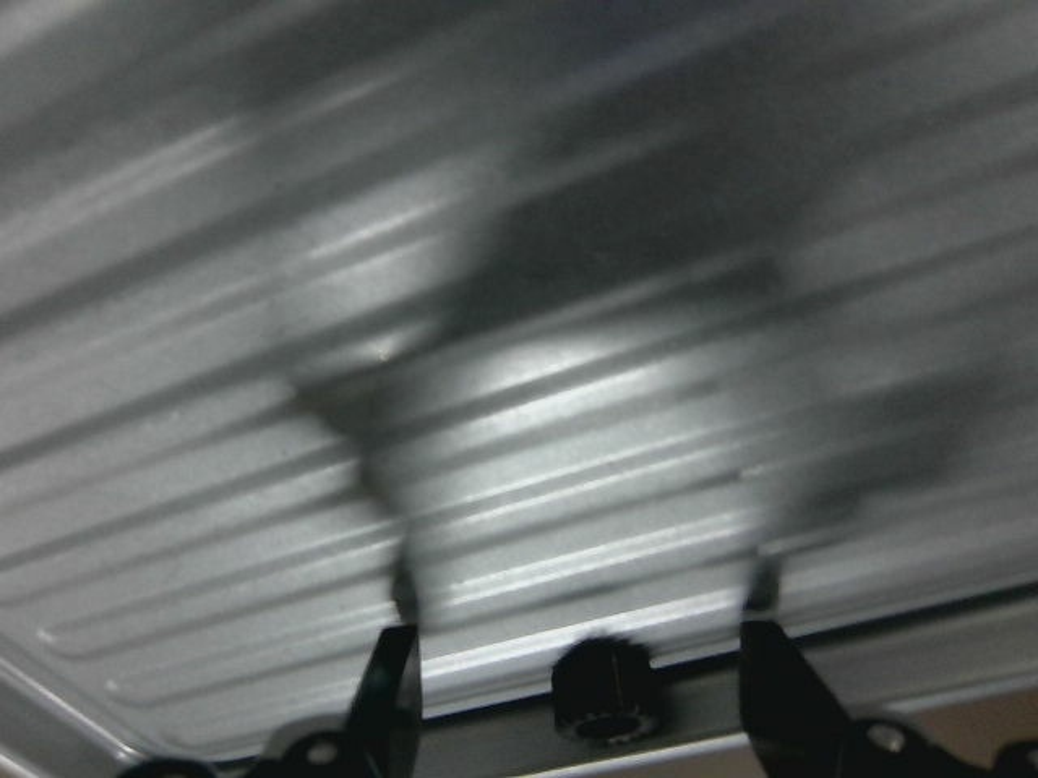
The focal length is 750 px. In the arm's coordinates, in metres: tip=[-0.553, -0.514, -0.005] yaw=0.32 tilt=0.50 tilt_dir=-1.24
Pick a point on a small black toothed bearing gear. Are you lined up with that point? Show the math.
Small black toothed bearing gear: at (604, 679)
Where the gripper would land: (577, 660)
Gap right in the image ≈ 0.005 m
Gap up in the image ≈ 0.005 m (measured parallel to the ground, though from here the point appears below the landing spot)
Image right, in the arm's axes = (cos(yaw), sin(yaw)) = (cos(0.32), sin(0.32)) = (0.949, 0.315)
Image up, in the arm's axes = (-sin(yaw), cos(yaw)) = (-0.315, 0.949)
Move = gap right × image right + gap up × image up = 0.005 × (0.949, 0.315) + 0.005 × (-0.315, 0.949) = (0.003, 0.006) m
Goal = tip + move = (-0.553, -0.514) + (0.003, 0.006) = (-0.550, -0.508) m
Distance to move = √(0.003² + 0.006²) = 0.007 m
Lined up (within 0.02 m)? 0.007 < 0.02, so yes
